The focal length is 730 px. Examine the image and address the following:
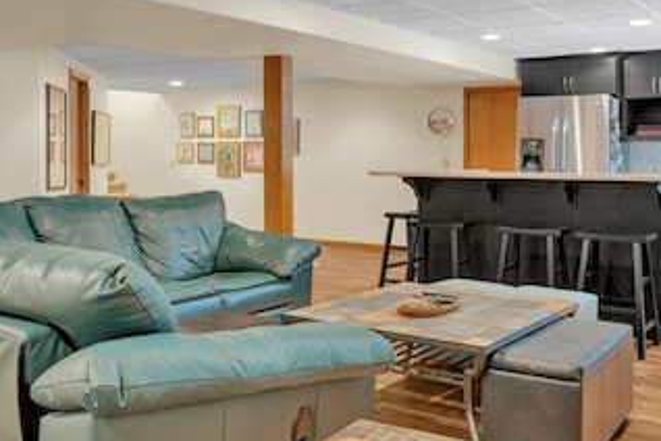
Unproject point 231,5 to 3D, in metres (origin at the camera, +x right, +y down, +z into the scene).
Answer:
(-0.64, -1.42, 4.82)

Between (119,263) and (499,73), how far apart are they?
666 cm

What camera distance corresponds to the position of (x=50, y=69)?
7289 millimetres

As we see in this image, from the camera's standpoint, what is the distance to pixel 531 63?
801 centimetres

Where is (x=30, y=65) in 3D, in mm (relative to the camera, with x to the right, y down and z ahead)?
(-2746, -1442, 6967)

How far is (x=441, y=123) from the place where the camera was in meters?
9.24

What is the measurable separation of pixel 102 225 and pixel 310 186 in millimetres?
6099

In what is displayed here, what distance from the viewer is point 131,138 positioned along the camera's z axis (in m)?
12.6

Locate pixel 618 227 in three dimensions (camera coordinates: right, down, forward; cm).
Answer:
(204, 5, 504)

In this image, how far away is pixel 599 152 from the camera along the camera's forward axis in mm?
7168

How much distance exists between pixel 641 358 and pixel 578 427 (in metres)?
1.92

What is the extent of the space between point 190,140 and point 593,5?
8.01 metres

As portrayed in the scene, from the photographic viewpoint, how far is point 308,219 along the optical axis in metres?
10.6

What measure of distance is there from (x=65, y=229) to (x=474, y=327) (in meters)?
2.50

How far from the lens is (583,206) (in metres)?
5.19

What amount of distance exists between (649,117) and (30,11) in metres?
5.91

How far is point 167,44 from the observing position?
5.89m

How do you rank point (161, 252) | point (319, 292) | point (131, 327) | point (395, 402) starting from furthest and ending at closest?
point (319, 292) > point (161, 252) > point (395, 402) > point (131, 327)

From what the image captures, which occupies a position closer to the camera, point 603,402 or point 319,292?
point 603,402

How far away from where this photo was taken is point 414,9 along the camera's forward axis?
5.45 metres

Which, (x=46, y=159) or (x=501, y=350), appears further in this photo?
(x=46, y=159)

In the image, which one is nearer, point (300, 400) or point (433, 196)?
point (300, 400)

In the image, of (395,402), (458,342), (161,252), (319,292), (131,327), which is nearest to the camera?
(131,327)
